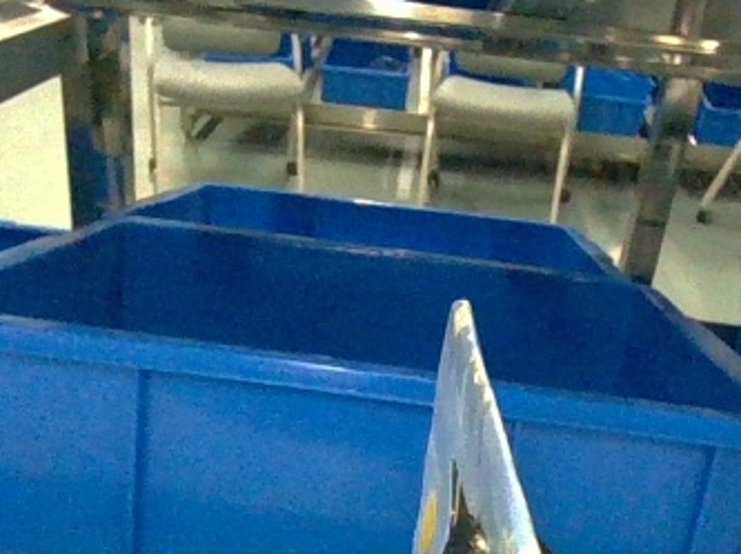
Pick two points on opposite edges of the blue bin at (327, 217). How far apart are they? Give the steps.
Physical size ≈ 47.6 cm
Edges: (161, 196), (604, 254)
Size in pixels = √((604 − 161)² + (254 − 196)²) = 447 px
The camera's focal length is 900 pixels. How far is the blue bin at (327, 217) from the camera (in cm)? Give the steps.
Distance = focal length × physical size / size in pixels = 900 × 47.6 / 447 = 95.8 cm
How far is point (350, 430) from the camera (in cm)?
45.3
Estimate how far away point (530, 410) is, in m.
0.437
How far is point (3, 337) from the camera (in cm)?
44.1
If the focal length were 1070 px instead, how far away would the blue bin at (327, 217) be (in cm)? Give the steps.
Distance = focal length × physical size / size in pixels = 1070 × 47.6 / 447 = 113.9 cm
